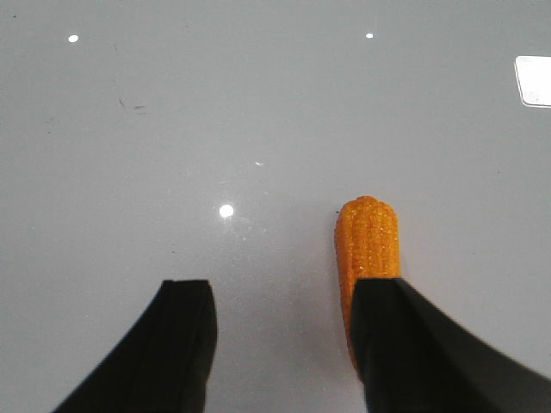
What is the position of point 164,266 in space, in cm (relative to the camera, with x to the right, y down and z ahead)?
(-8.8, 5.7, 34.6)

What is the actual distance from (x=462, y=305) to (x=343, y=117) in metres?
0.203

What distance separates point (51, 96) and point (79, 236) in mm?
191

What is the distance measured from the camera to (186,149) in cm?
41.2

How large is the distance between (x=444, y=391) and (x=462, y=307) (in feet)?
0.856

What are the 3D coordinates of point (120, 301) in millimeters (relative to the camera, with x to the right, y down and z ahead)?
(-119, 82, 333)

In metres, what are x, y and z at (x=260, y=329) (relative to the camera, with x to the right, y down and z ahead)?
(-0.009, 0.098, 0.314)

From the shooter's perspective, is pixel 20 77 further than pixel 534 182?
Yes

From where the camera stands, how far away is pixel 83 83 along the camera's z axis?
18.70 inches

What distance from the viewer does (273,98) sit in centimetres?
44.1

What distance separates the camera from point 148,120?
43.7 cm

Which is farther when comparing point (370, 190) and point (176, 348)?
point (370, 190)

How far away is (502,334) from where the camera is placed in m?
0.300

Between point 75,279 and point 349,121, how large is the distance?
11.13 inches

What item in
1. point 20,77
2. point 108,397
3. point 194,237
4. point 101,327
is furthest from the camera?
point 20,77

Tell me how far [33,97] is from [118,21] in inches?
5.76

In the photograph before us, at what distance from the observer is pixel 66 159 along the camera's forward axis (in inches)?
16.38

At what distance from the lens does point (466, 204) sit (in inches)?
14.06

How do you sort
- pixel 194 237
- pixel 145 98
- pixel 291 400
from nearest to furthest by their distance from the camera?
pixel 291 400, pixel 194 237, pixel 145 98

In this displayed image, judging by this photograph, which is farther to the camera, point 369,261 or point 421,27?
point 421,27

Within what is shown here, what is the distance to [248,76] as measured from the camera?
0.462m

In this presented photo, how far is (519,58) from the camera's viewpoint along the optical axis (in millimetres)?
445

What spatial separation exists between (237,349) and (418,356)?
0.790 feet
